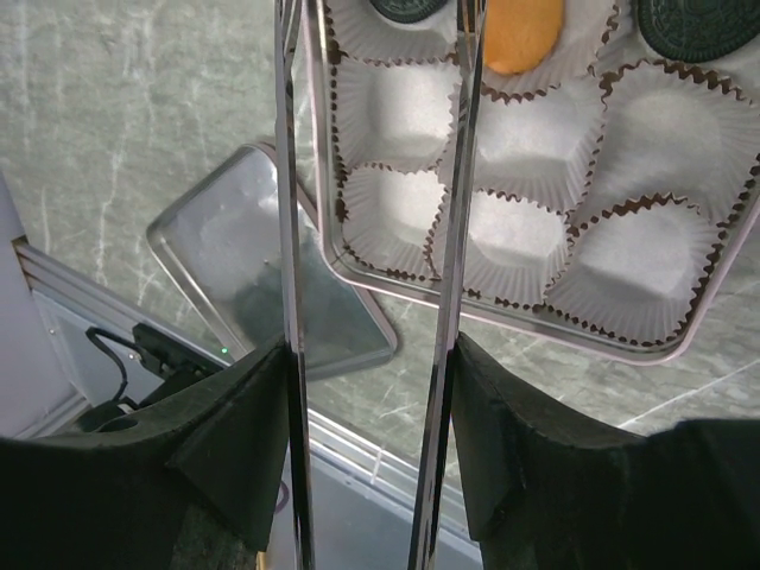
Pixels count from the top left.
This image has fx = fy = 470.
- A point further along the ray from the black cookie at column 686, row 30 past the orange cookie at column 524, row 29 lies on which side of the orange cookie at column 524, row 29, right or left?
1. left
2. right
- 1
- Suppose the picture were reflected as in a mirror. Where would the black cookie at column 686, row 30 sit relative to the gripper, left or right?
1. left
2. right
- 1
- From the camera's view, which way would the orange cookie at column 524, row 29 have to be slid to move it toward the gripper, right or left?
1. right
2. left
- 2
